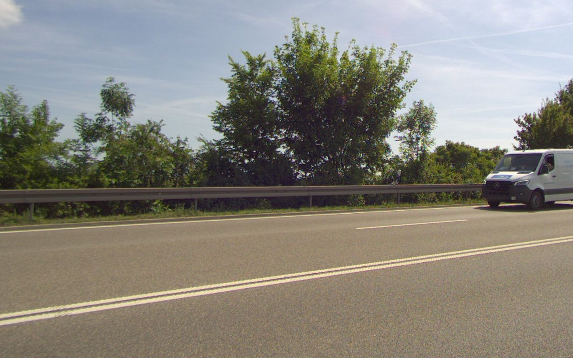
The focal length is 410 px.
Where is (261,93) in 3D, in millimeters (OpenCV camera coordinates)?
(-1104, -3648, 17983)

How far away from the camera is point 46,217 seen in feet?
39.3

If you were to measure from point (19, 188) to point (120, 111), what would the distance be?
435 centimetres

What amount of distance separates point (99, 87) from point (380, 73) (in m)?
10.8

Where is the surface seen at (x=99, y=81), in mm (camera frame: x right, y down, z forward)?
(-6230, -3152, 13731)

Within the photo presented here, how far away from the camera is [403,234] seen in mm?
8754

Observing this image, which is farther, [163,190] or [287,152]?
[287,152]

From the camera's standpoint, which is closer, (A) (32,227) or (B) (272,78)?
(A) (32,227)

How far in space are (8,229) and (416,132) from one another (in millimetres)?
17051

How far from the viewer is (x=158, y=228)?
9269mm

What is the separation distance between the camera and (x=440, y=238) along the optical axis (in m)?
8.24

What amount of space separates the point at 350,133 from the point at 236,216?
7986mm

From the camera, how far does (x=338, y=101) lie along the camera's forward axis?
17.2 meters

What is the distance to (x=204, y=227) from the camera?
31.4ft

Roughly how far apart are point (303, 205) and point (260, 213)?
191cm

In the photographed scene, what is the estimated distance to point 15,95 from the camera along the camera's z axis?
12.7m

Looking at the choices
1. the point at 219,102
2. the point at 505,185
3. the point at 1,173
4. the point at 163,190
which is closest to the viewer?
the point at 163,190

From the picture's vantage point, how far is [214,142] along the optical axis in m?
17.2

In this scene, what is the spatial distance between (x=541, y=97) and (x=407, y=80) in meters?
17.5

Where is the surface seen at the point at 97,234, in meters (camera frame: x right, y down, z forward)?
(-3.89, 1.09, 8.59)

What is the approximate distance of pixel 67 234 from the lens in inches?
330

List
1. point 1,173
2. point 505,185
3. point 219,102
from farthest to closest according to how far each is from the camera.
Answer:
point 219,102, point 505,185, point 1,173

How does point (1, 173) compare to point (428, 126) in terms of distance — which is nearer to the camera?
point (1, 173)
